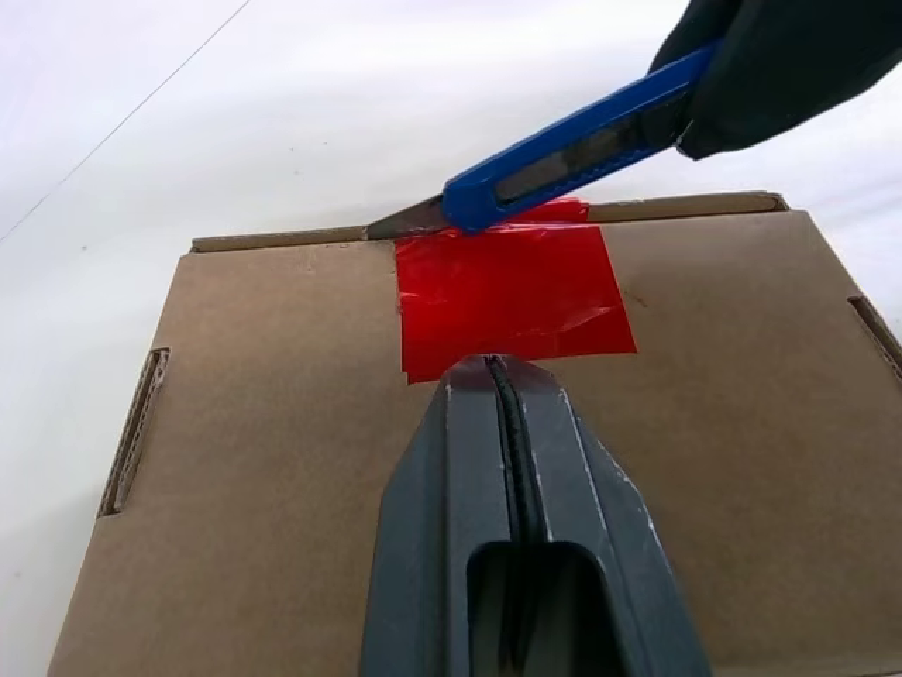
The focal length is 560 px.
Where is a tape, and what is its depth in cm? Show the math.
Position in the image: (510, 296)
Edges: (400, 304), (613, 273)
Size in the image = √((613 - 400)² + (304 - 273)²) = 215 px
Real size ≈ 4.9 cm
Depth = focal length × real size / size in the image = 560 × 4.9 / 215 = 12.8 cm
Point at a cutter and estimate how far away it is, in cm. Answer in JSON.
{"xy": [564, 150], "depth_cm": 12.5}
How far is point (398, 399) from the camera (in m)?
0.106
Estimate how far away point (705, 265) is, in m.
0.128
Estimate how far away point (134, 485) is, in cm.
9.7
